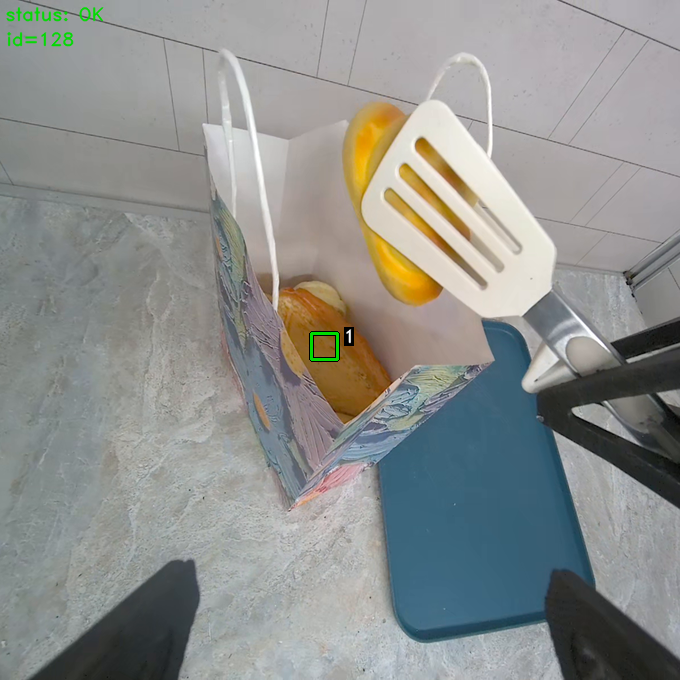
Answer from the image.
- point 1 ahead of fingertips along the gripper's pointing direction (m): 0.246
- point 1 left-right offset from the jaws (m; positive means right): -0.039
